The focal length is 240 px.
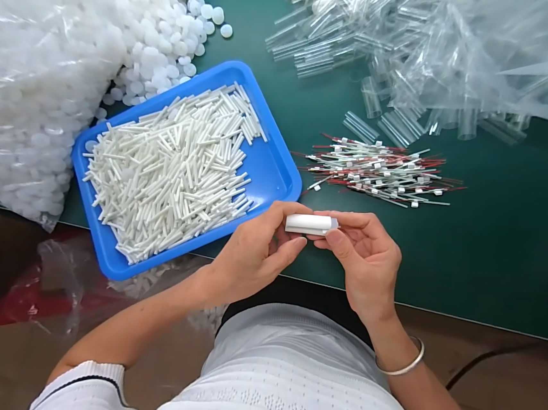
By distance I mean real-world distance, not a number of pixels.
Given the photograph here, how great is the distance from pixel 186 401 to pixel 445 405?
0.286m

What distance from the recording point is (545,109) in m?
0.287

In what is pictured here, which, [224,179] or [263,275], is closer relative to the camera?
[263,275]

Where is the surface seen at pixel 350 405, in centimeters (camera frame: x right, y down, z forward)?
(7.6, 19.9, 23.9)

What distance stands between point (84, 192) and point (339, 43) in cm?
47.4

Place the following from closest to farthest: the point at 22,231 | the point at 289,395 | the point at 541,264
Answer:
the point at 289,395, the point at 541,264, the point at 22,231

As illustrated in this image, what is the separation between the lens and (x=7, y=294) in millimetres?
683

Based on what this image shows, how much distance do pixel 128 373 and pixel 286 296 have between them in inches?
17.29

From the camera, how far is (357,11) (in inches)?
14.27

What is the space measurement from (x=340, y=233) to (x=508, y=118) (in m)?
0.302

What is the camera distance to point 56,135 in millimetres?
384

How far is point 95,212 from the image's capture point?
387 mm

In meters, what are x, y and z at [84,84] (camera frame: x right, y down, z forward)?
(-0.301, -0.192, 0.384)

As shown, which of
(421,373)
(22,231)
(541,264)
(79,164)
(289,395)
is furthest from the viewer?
(22,231)

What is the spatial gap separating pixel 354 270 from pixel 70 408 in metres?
0.293

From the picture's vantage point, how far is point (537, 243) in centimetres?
33.9

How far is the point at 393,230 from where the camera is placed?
57.5 cm

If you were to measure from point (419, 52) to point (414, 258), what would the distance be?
401mm

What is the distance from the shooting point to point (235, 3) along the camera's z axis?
1.490ft

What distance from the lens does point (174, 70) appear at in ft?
1.404

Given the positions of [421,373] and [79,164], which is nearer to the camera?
[421,373]

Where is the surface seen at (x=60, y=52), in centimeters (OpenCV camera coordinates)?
(-32.1, -23.0, 36.5)

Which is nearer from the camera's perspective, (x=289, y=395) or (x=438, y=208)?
(x=289, y=395)
